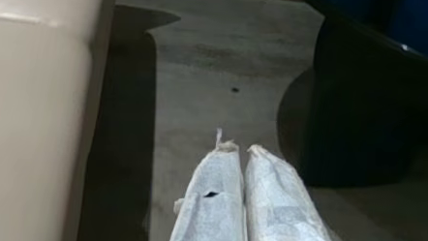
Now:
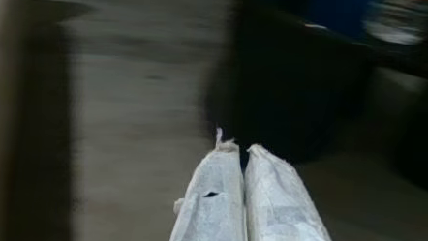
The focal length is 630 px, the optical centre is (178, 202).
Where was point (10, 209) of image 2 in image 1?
[84, 207]
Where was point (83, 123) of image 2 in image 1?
[160, 129]
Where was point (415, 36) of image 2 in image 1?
out of view
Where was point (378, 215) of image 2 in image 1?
out of view
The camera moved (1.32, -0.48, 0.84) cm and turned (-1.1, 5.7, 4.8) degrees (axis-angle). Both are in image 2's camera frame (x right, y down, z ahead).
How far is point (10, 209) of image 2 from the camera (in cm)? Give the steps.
Match in image 1: (84, 207)
Lens distortion: small
Corrected for the turn = (84, 207) rotated by (1.1, -5.7, -4.8) degrees = (19, 206)
Disparity in x = 19 - 10 = 9 px, too small to triangulate
Depth ~ 108.1 cm
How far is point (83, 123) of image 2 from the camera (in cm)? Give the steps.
Match in image 1: (160, 129)
Lens distortion: small
Corrected for the turn = (160, 129) rotated by (1.1, -5.7, -4.8) degrees = (90, 120)
Disparity in x = 90 - 83 = 7 px, too small to triangulate
Depth ~ 130.6 cm
